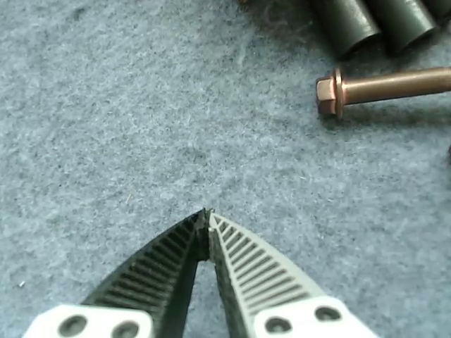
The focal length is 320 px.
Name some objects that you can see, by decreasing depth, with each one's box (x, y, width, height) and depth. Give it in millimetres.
black metal tube: [309, 0, 72, 57], 125 mm
copper flange bolt: [316, 68, 135, 50], 123 mm
black metal tube: [366, 0, 71, 53], 121 mm

